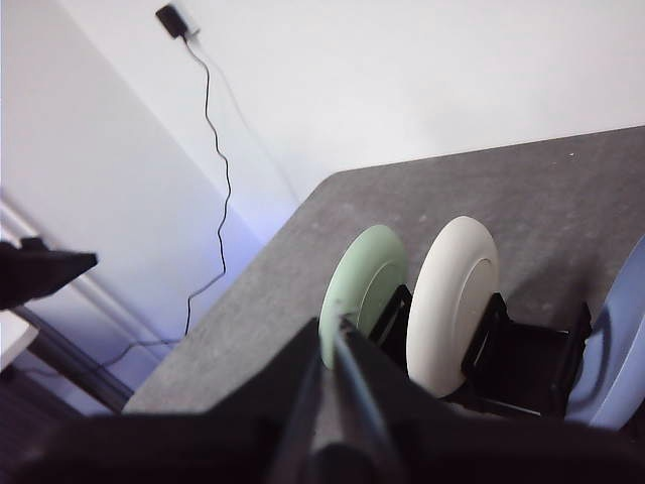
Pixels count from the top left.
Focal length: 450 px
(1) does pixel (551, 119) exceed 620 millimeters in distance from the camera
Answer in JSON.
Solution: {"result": true}
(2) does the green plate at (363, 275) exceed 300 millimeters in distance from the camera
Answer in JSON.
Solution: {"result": true}
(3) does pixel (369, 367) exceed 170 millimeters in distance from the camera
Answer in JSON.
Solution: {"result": false}
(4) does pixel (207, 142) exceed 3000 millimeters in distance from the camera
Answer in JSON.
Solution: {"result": false}
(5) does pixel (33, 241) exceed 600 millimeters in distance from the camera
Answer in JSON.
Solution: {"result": false}
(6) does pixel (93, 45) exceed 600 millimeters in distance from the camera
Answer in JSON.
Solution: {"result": true}
